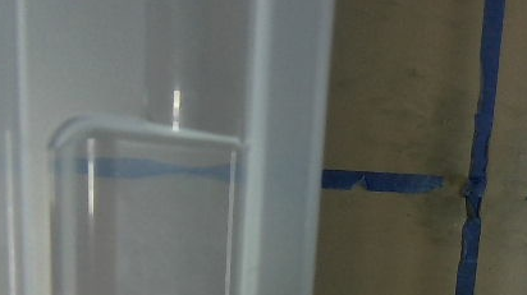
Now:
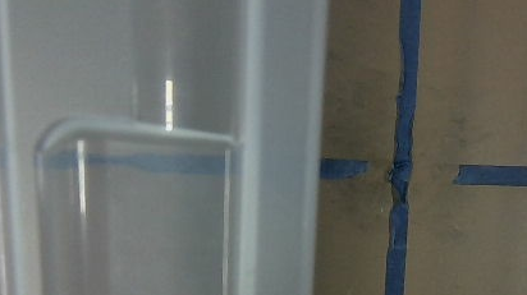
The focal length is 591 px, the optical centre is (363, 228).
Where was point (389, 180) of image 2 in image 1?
[464, 195]
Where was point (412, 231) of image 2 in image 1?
[484, 246]
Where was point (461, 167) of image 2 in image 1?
out of view
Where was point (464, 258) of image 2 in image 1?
out of view
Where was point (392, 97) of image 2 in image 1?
[470, 115]
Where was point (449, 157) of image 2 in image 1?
[523, 174]
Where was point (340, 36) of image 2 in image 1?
[423, 55]
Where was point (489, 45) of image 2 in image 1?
out of view
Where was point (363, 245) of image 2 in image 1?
[436, 259]
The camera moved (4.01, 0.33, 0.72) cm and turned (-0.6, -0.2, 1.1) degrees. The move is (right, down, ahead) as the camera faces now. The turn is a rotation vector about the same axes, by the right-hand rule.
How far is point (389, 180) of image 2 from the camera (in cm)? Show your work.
Same point in image 1: (464, 195)
Lens distortion: small
With the camera's turn undone = (464, 195) rotated by (0.6, 0.2, -1.1) degrees = (465, 187)
Parallax in x = 465 − 389 = 76 px
Pixels from centre = 465 − 363 = 102 px
Depth = (focal length × move right − pixels from centre × move ahead) ÷ parallax = (591 × 4.01 − 102 × 0.72) ÷ 76 = (2369.91 − 73.44) ÷ 76 = 2296.47 ÷ 76 = 30.2 cm
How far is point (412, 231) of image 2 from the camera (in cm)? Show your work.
Same point in image 1: (484, 246)
Lens distortion: small
With the camera's turn undone = (484, 246) rotated by (0.6, 0.2, -1.1) degrees = (486, 237)
Parallax in x = 486 − 412 = 74 px
Pixels from centre = 486 − 363 = 123 px
Depth = (focal length × move right − pixels from centre × move ahead) ÷ parallax = (591 × 4.01 − 123 × 0.72) ÷ 74 = (2369.91 − 88.56) ÷ 74 = 2281.35 ÷ 74 = 30.8 cm
